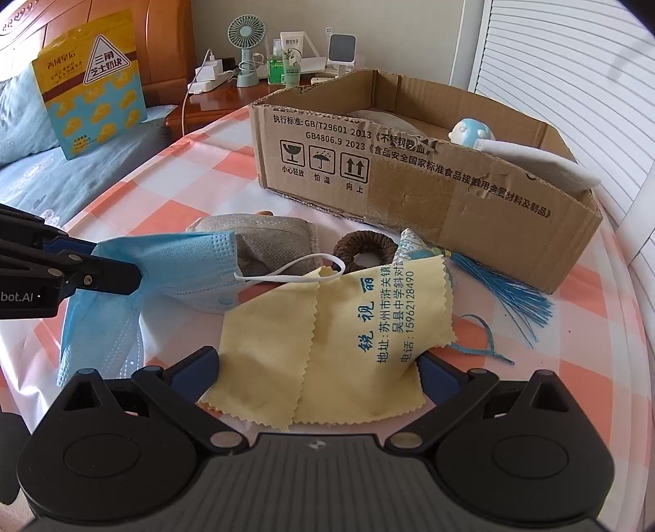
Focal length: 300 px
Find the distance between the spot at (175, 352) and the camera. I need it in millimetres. 154 mm.
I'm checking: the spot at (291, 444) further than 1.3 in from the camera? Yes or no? Yes.
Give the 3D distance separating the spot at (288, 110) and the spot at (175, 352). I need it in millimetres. 168 mm.
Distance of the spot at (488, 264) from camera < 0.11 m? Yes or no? No.
